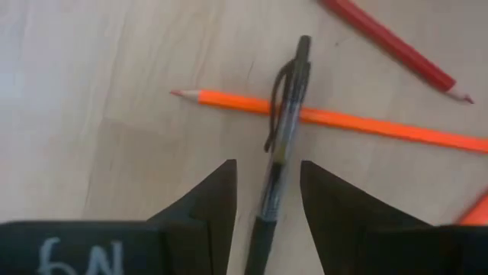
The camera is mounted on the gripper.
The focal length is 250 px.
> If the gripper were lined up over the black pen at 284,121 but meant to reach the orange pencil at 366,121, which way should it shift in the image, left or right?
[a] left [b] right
b
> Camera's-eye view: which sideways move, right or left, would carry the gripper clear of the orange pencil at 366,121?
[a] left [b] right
a
